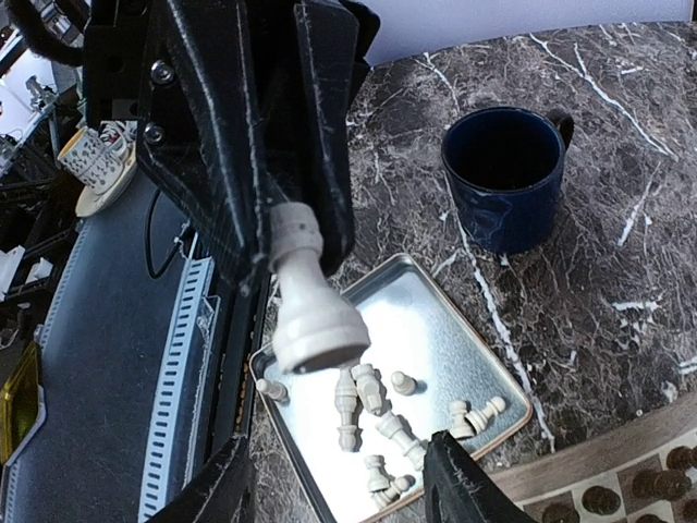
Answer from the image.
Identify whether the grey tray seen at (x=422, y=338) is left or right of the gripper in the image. right
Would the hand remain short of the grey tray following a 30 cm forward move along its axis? no
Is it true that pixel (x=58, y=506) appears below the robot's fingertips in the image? yes
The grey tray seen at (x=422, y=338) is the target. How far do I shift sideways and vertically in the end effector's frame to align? right by 6 cm and down by 8 cm
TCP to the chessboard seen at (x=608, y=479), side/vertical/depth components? right by 16 cm, down by 10 cm and forward by 2 cm
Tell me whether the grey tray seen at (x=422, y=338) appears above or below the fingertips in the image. above
